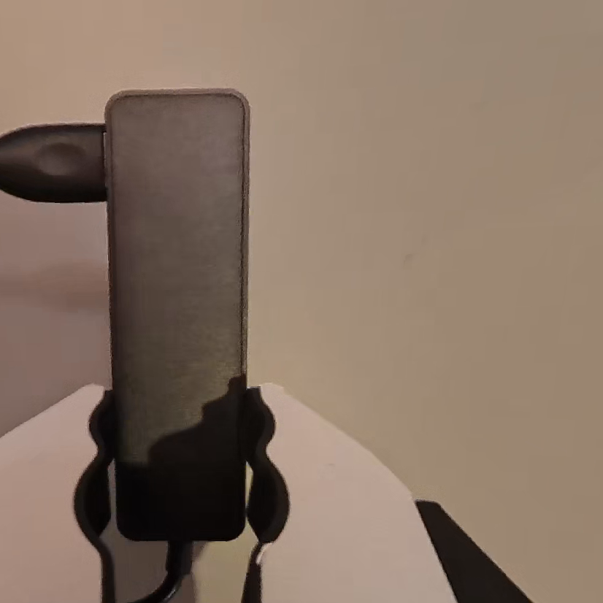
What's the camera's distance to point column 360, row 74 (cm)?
About 23.3 cm from the camera.
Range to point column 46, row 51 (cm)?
Maybe 20.2 cm.
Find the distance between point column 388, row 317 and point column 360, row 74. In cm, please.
approx 8.3 cm
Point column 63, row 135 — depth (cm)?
It's roughly 13.1 cm from the lens.
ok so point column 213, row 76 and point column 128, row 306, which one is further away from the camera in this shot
That's point column 213, row 76.
